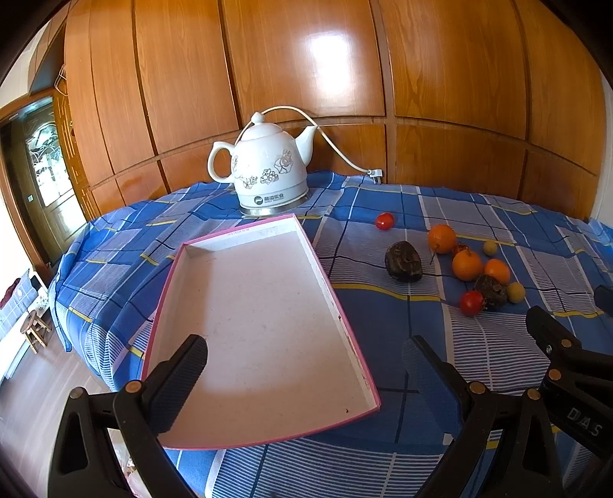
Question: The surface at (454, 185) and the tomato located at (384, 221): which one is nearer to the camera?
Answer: Between the surface at (454, 185) and the tomato located at (384, 221), the one closer to the camera is the tomato located at (384, 221).

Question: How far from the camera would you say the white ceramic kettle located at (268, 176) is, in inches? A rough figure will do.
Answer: The white ceramic kettle located at (268, 176) is at a depth of 16in.

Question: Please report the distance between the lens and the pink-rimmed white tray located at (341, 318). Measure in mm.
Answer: The range from the camera to the pink-rimmed white tray located at (341, 318) is 191mm.

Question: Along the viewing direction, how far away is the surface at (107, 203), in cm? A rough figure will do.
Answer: The distance from the camera to the surface at (107, 203) is 92cm.

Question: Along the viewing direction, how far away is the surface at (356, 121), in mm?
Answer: In this image, the depth of the surface at (356, 121) is roughly 470mm.

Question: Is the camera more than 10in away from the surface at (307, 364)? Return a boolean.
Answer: False

